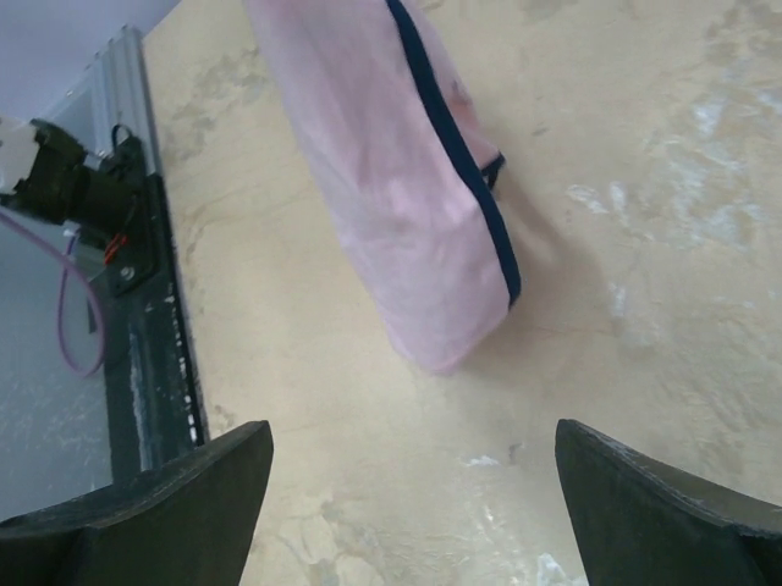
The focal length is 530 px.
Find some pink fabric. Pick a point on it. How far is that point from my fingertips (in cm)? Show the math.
Where the fingertips would meet: pixel (409, 430), depth ≈ 14.6 cm
Pink fabric: pixel (417, 243), depth ≈ 21.2 cm
Forward = object depth - fingertip depth = 21.2 - 14.6 = 6.6 cm
Right of the fingertips ≈ 0.2 cm
Down from the fingertips ≈ -5.8 cm
Straight-line distance = √(forward² + right² + down²) = √(6.6² + 0.2² + (-5.8)²) = 8.8 cm
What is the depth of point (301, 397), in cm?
43.5
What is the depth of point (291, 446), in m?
0.428
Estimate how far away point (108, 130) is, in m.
0.678
